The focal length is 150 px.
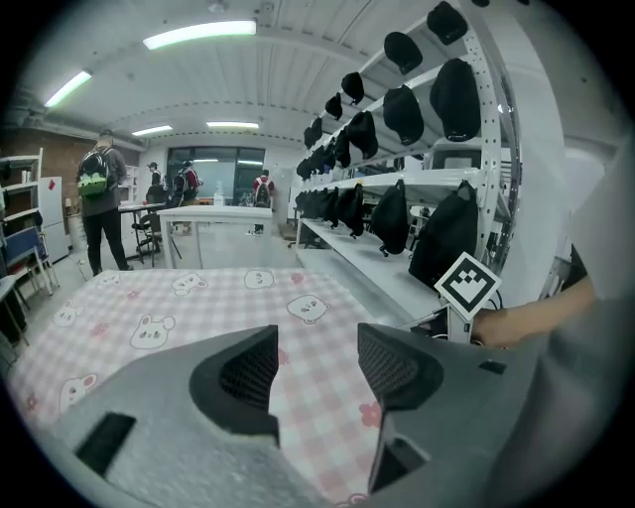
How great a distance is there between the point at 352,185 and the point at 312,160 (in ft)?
2.344

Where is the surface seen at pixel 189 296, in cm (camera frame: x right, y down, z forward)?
(-27.7, 9.6, 26.1)

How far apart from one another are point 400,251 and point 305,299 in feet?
1.277

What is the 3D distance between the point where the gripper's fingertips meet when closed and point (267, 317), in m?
0.194

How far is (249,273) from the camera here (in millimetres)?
388

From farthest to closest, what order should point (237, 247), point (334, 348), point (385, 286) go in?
point (237, 247)
point (385, 286)
point (334, 348)

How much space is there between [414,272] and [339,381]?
0.611 meters

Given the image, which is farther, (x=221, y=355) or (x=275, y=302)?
(x=275, y=302)

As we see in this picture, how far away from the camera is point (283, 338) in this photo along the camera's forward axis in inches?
8.72

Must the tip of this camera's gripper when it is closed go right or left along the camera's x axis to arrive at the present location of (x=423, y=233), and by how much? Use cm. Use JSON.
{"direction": "right", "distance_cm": 25.3}

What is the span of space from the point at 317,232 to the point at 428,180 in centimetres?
100.4

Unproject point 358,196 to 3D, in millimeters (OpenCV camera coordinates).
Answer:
(204, -264, 675)

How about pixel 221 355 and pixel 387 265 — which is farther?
pixel 387 265

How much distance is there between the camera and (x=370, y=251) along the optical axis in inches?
35.05

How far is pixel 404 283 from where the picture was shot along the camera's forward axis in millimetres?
549

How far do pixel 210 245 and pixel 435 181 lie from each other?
9.688 feet

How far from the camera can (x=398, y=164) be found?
1165 mm

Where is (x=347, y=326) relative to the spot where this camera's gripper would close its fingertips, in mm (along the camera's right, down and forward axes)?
(51, 86, 148)

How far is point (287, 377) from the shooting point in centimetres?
16.0

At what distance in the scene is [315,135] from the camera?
4.456ft

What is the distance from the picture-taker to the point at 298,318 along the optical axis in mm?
269

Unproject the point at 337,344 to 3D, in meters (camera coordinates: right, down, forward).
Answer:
(0.036, 0.151, 0.220)

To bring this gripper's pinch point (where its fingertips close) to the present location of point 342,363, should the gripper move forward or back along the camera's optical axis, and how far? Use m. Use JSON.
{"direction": "forward", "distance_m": 0.077}

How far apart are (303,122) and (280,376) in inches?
169.11

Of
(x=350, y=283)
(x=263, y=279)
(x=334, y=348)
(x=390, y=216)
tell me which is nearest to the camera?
(x=334, y=348)

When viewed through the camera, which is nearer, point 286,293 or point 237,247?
point 286,293

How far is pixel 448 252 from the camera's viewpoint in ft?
0.841
